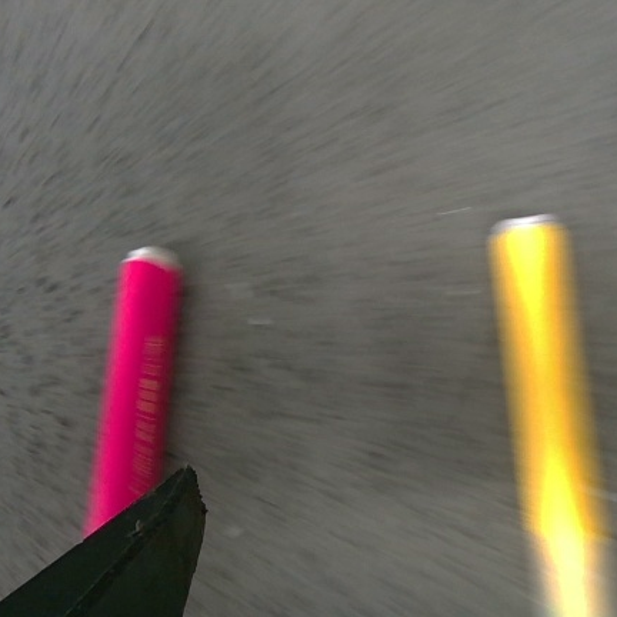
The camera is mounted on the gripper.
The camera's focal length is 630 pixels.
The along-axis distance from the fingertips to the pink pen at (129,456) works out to 2.5 inches.
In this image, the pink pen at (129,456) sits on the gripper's left.
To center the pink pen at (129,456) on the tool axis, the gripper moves 3.4 inches to the left and 1.9 inches down.
